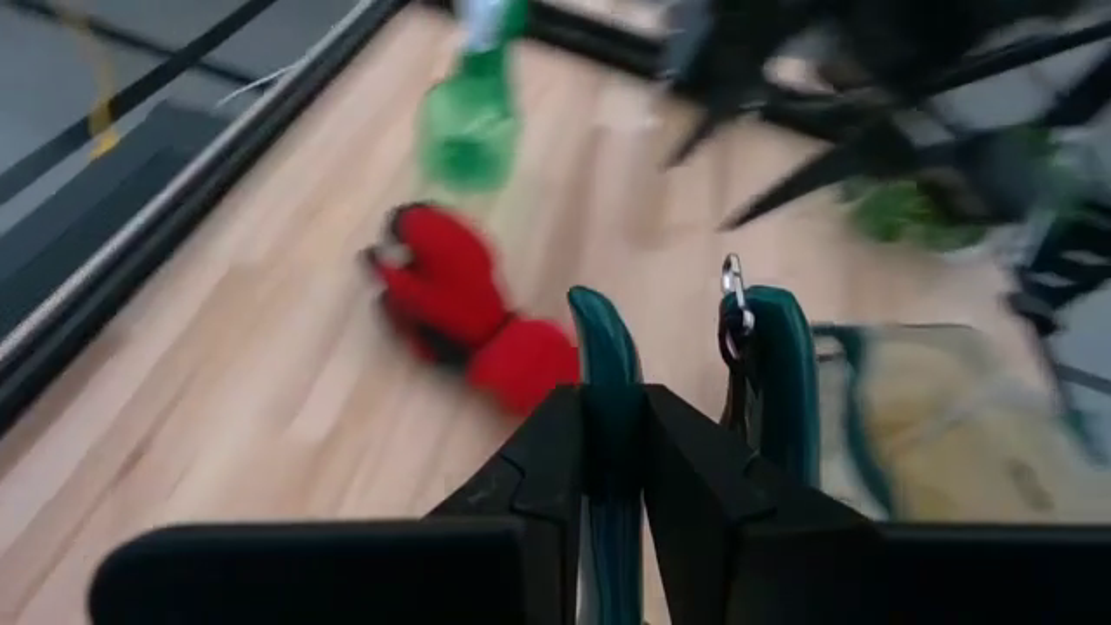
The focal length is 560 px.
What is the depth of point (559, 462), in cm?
7.4
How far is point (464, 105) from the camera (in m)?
0.450
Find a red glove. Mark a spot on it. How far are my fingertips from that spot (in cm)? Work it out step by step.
Where the fingertips would meet: at (612, 415), depth ≈ 11.0 cm
Red glove: at (514, 355), depth ≈ 35.8 cm
Forward = object depth − fingertip depth = 35.8 − 11.0 = 24.8 cm
Right of the fingertips ≈ -3.9 cm
Down from the fingertips ≈ 0.5 cm
Straight-line distance = √(forward² + right² + down²) = √(24.8² + (-3.9)² + 0.5²) = 25.1 cm
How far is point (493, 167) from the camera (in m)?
0.496
